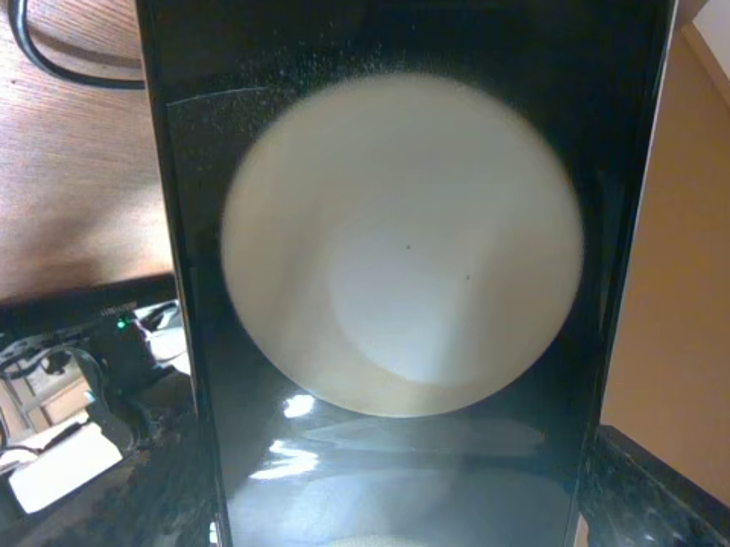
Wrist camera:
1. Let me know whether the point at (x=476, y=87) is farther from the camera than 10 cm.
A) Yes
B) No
B
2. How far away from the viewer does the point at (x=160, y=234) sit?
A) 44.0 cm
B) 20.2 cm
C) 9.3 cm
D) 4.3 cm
A
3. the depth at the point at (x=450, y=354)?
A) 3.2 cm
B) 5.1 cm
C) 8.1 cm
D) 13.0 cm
C
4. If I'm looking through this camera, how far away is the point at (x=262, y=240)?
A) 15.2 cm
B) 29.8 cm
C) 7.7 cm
C
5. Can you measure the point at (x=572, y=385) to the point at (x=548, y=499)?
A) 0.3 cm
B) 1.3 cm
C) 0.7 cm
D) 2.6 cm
D
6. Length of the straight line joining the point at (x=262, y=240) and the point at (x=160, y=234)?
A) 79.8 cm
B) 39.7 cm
B
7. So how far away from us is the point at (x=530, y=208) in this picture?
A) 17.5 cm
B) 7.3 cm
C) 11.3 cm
B
